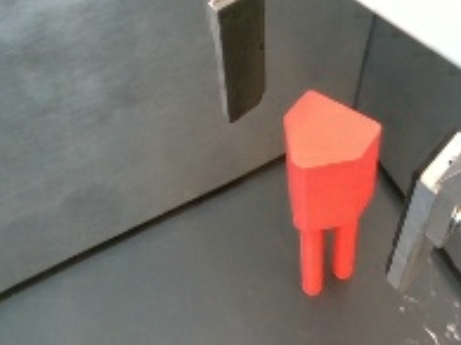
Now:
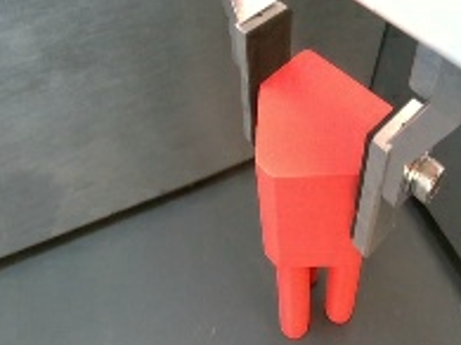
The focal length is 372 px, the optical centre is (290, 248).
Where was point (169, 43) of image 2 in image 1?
[201, 80]
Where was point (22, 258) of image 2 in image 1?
[95, 253]
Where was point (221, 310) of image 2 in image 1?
[253, 277]
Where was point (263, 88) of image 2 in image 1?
[286, 116]
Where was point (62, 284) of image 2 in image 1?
[130, 269]
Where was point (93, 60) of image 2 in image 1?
[145, 97]
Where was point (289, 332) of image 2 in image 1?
[306, 286]
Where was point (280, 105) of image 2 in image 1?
[300, 126]
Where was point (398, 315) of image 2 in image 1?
[384, 269]
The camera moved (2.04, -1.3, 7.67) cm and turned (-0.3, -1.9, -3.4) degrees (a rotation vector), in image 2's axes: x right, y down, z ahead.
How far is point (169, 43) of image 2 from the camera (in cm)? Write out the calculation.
In image 1: (201, 80)
Lens distortion: small, but non-square pixels can throw off triangulation
Depth ≈ 24.1 cm
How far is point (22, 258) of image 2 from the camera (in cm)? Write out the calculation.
In image 1: (95, 253)
Lens distortion: small
Without the rotation = (95, 253) rotated by (0.3, 1.9, 3.4) degrees = (111, 240)
Disparity in x = 111 - 22 = 89 px
Pixels from centre = 111 - 290 = -179 px
Depth = (focal length * move right - pixels from centre * move ahead) / disparity = (372 * 2.04 - (-179) * 7.67) / 89 = (758.88 - (-1372.93)) / 89 = 2131.81 / 89 = 24.0 cm
